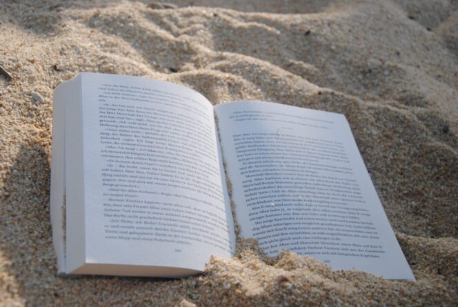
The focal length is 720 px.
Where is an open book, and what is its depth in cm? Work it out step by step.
Pixel: (183, 188)
Edges: (53, 161), (381, 208)
Size in pixels = √((381 - 53)² + (208 - 161)²) = 331 px
Actual size ≈ 25.4 cm
Depth = focal length · actual size / size in pixels = 720 · 25.4 / 331 = 55.3 cm
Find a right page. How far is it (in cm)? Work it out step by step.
Pixel: (305, 187)
Edges: (220, 104), (413, 279)
Size in pixels = √((413 - 220)² + (279 - 104)²) = 261 px
Actual size ≈ 21.1 cm
Depth = focal length · actual size / size in pixels = 720 · 21.1 / 261 = 58.2 cm
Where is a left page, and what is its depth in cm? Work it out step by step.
Pixel: (146, 181)
Edges: (135, 77), (156, 274)
Size in pixels = √((156 - 135)² + (274 - 77)²) = 198 px
Actual size ≈ 14.6 cm
Depth = focal length · actual size / size in pixels = 720 · 14.6 / 198 = 53.1 cm
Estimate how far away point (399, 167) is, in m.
0.653
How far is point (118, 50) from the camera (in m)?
0.692
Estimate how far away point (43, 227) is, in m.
0.514
